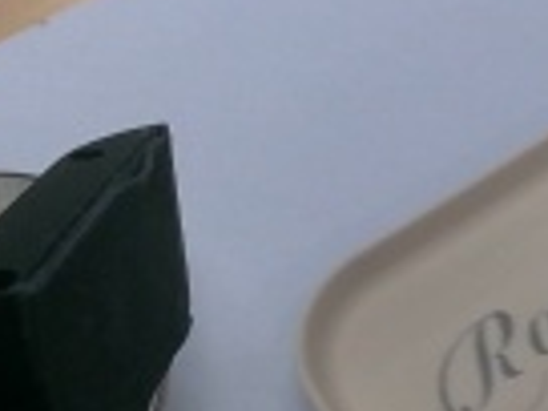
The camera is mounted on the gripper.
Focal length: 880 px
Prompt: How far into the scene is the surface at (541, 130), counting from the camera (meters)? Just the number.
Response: 0.287

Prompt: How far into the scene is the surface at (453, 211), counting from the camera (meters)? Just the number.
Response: 0.261

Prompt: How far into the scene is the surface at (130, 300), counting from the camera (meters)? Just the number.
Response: 0.096

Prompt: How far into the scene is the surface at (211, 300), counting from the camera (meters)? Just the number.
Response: 0.281

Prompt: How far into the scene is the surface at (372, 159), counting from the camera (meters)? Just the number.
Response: 0.302

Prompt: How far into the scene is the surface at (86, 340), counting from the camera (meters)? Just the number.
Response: 0.086

